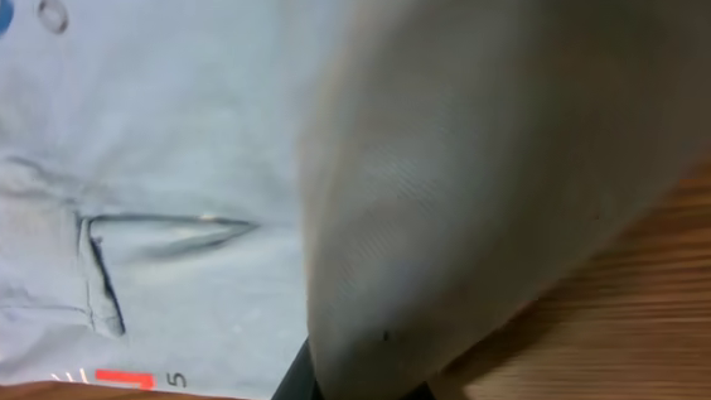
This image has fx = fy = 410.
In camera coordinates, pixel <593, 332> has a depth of 162mm.
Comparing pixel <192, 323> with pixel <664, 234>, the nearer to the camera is pixel <664, 234>.
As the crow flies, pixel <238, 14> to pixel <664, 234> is 174mm.
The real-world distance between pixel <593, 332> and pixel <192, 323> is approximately 204mm.
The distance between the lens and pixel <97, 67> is 187mm.
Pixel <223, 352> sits 237mm from the camera.
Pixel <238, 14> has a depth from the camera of 158mm.
